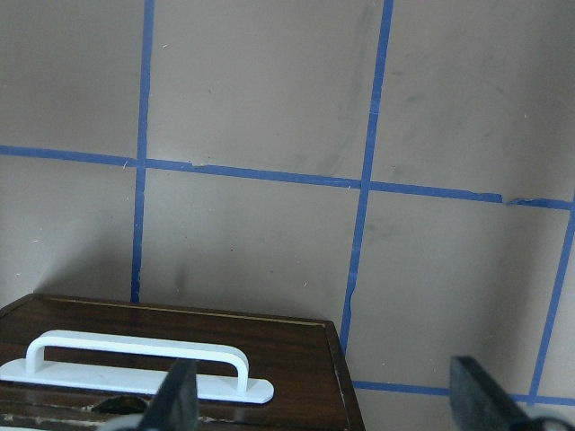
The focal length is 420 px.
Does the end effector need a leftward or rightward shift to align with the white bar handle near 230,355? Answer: It's left for the white bar handle near 230,355.
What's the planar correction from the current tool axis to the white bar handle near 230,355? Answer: Shift 2.3 inches to the left and 2.5 inches down.
